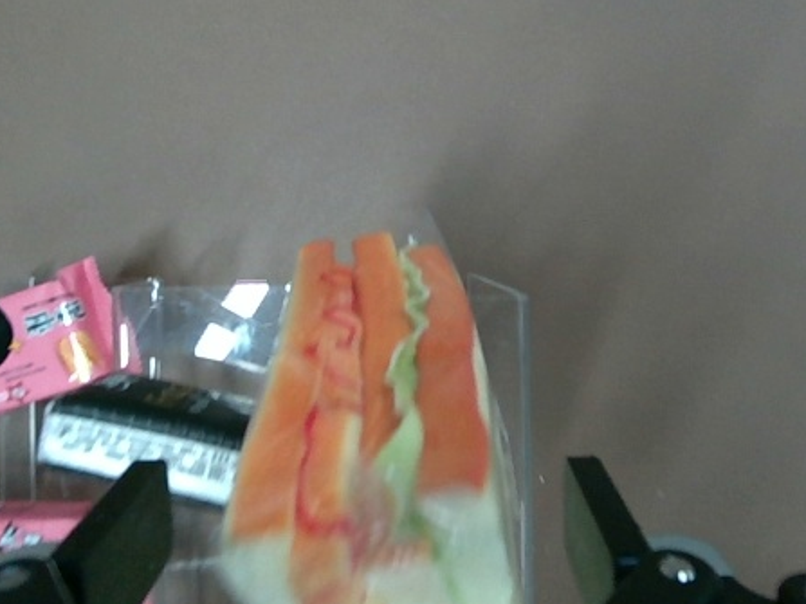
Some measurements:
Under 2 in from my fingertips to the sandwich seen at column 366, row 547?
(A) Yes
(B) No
A
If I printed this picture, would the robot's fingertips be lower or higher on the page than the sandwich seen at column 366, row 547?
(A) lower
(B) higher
B
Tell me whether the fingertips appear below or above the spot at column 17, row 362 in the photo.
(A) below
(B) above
A
